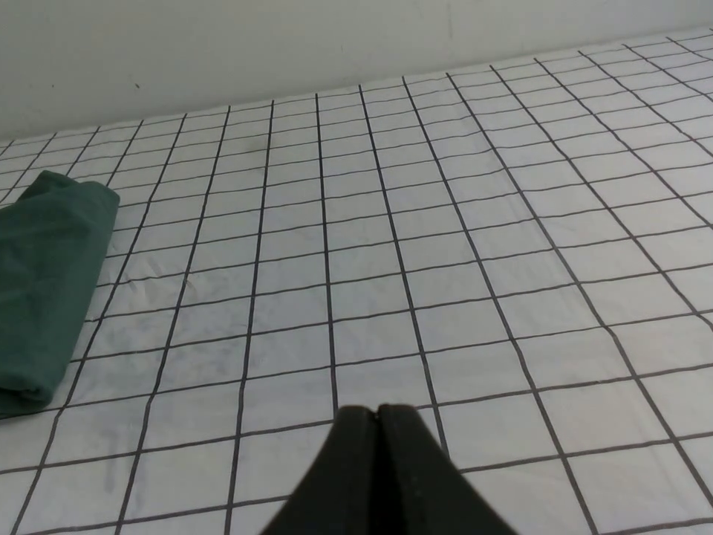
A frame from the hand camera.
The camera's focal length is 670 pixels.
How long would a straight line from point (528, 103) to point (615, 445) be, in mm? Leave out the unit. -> 418
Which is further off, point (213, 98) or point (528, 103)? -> point (213, 98)
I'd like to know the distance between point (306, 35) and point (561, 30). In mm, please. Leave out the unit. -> 278
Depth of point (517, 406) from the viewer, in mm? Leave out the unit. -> 316
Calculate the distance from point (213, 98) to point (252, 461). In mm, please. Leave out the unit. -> 532
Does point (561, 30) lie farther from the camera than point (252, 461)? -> Yes.
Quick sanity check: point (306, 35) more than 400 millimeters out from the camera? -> Yes.
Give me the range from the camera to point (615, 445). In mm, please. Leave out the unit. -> 290
